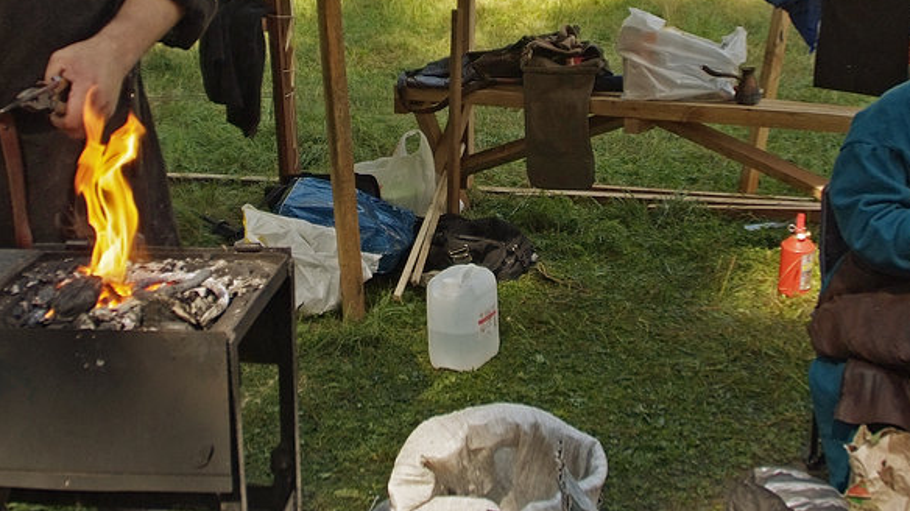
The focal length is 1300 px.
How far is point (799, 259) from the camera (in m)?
5.094
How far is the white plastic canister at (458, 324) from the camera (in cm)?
450.4
